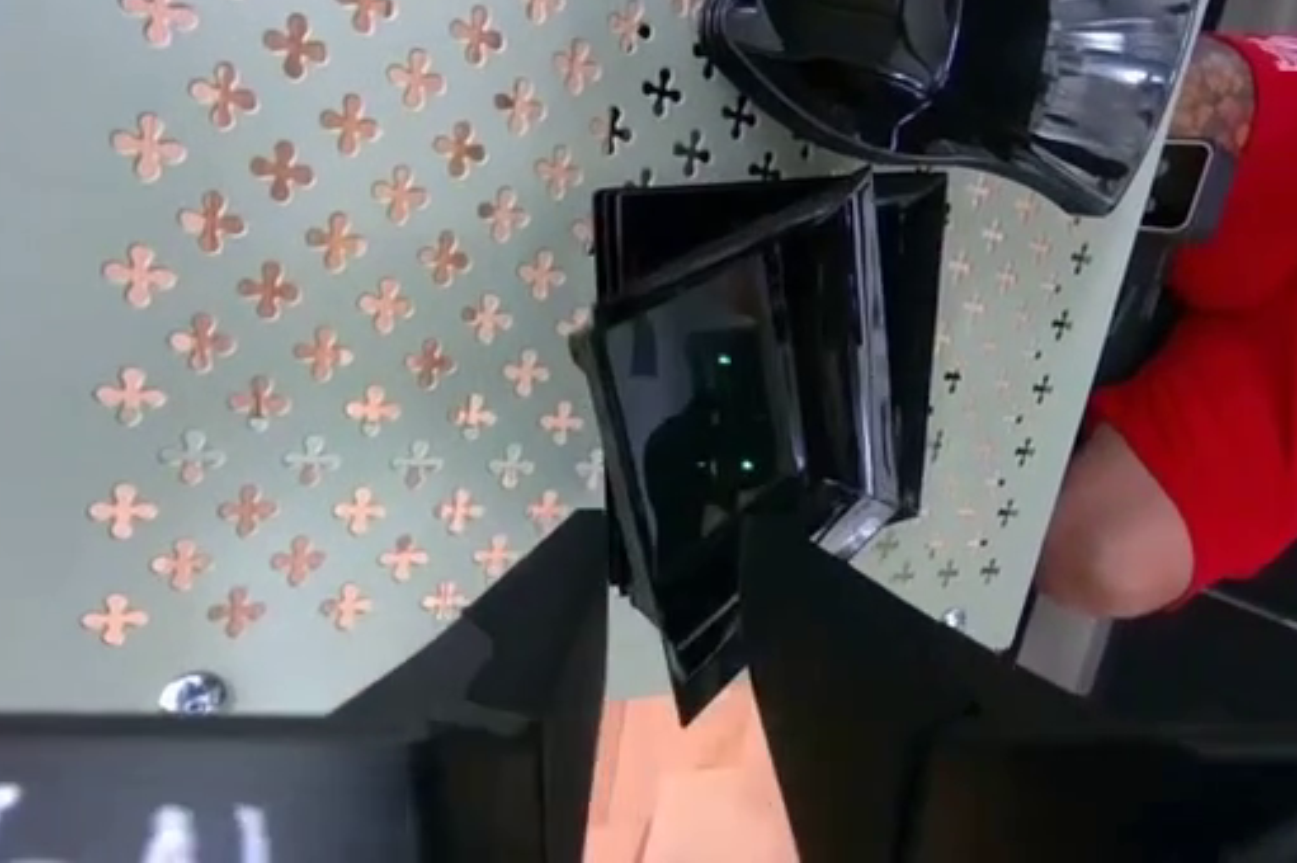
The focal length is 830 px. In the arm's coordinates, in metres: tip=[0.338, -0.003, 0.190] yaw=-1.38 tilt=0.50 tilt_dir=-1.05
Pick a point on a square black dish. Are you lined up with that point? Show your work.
Square black dish: at (724, 420)
Spot straight below the gripper: (575, 487)
Gap right in the picture ≈ 0.020 m
Gap up in the picture ≈ 0.013 m
Picture right, in the arm's axes = (cos(yaw), sin(yaw)) = (cos(-1.38), sin(-1.38)) = (0.190, -0.982)
Picture up, in the arm's axes = (-sin(yaw), cos(yaw)) = (0.982, 0.190)
Move = gap right × picture right + gap up × picture up = 0.020 × (0.190, -0.982) + 0.013 × (0.982, 0.190) = (0.017, -0.017) m
New position = tip + move = (0.338, -0.003) + (0.017, -0.017) = (0.355, -0.020) m
Length of the move = √(0.017² + (-0.017)²) = 0.024 m
Lined up (within 0.02 m)? 0.024 ≥ 0.02, so no
